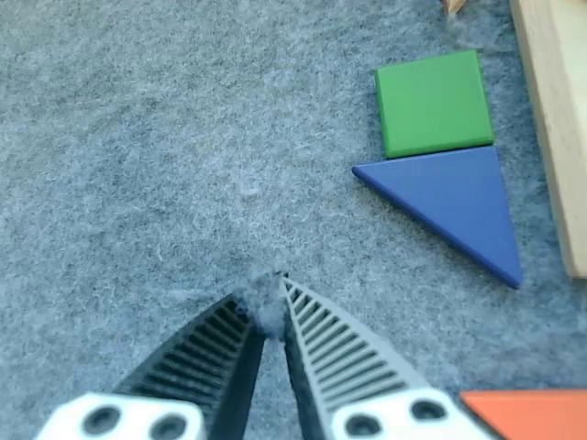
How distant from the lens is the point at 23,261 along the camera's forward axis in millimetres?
181

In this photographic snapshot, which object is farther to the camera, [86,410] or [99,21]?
[99,21]

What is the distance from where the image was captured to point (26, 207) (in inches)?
7.35

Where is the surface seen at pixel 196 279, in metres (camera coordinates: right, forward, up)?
(-0.038, 0.159, -0.022)

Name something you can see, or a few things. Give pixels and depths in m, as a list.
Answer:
- wooden tray (554,119): 0.136 m
- blue triangle (449,206): 0.132 m
- green square (432,103): 0.140 m

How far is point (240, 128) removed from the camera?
0.551 feet

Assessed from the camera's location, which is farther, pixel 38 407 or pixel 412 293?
pixel 38 407

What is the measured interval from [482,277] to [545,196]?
0.033 m

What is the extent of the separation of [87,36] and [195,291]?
136 mm

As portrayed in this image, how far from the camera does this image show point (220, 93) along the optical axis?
0.569 feet

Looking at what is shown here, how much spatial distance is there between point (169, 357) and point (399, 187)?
0.288ft

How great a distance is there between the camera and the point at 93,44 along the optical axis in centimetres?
19.6

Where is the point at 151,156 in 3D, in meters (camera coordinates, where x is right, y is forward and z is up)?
(-0.060, 0.176, 0.027)

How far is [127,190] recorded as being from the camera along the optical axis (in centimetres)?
17.5

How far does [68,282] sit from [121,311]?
1.14 inches

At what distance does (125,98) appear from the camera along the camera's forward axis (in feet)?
0.608

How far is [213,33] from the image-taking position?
0.181 metres

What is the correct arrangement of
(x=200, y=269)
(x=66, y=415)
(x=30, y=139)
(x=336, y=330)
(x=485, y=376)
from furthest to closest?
(x=30, y=139)
(x=200, y=269)
(x=485, y=376)
(x=336, y=330)
(x=66, y=415)
